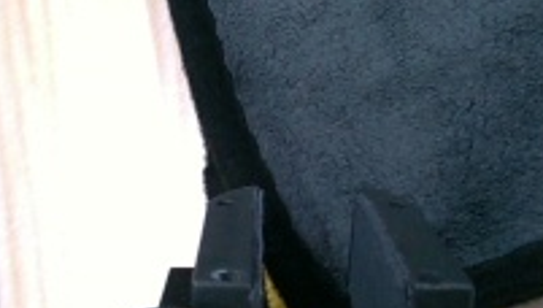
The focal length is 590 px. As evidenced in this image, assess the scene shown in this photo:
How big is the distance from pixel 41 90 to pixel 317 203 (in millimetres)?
94

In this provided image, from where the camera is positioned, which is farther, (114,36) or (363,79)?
(114,36)

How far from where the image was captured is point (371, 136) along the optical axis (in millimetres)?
123

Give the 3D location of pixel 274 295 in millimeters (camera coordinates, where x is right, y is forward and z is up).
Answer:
(0, 101, -25)

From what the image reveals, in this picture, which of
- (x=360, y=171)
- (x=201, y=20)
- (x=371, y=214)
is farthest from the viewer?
(x=201, y=20)

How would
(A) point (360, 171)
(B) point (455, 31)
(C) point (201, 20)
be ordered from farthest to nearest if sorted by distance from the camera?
(C) point (201, 20) → (B) point (455, 31) → (A) point (360, 171)

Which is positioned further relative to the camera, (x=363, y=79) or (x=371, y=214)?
(x=363, y=79)

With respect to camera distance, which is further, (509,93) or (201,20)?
(201,20)

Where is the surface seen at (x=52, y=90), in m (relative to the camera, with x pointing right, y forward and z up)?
(-0.062, 0.164, 0.018)

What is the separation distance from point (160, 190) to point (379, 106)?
0.180 feet

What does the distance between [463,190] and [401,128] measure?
1.9 cm

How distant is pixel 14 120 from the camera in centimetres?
16.1

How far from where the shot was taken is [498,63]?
0.136 metres

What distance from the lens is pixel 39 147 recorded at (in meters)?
0.155

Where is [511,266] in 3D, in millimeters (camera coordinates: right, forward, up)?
(38, 94, -18)

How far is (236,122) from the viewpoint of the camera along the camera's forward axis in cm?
14.5

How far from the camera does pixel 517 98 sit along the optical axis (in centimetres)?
13.2

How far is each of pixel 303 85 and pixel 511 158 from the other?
51mm

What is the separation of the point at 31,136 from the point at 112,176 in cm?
3.0

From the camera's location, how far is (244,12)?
16.2cm

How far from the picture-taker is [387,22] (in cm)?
15.0

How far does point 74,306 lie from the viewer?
13.0 cm
